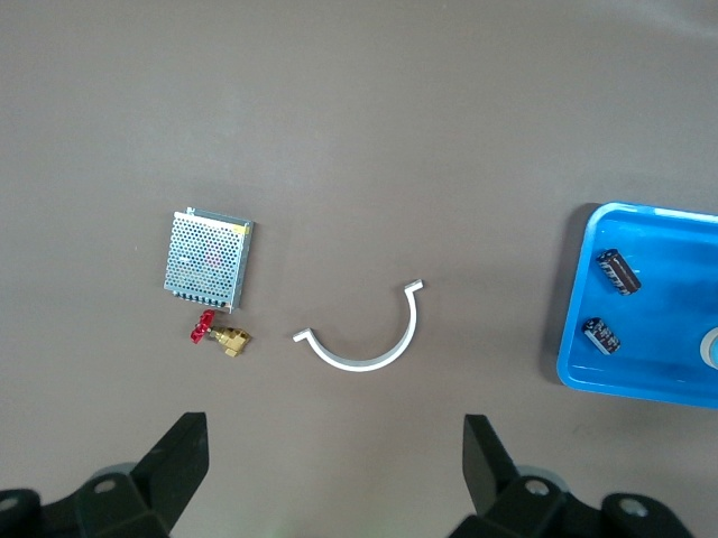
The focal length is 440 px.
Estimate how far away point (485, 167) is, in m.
0.59
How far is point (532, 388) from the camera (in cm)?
64.0
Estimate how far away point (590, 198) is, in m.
0.60
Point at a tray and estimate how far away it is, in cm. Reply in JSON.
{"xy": [662, 322], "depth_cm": 61.6}
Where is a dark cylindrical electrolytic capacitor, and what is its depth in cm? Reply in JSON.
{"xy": [611, 262], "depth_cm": 57.8}
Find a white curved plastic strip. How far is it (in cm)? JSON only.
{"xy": [385, 359], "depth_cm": 61.9}
